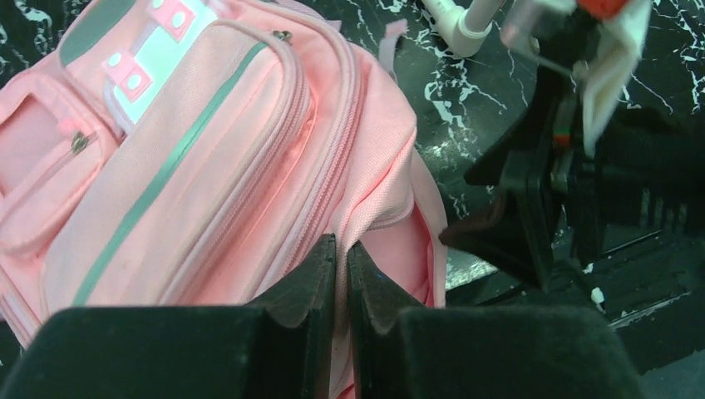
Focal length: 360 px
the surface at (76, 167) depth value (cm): 28.2
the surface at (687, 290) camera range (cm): 36.5
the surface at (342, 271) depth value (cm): 12.5
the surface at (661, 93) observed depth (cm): 38.9
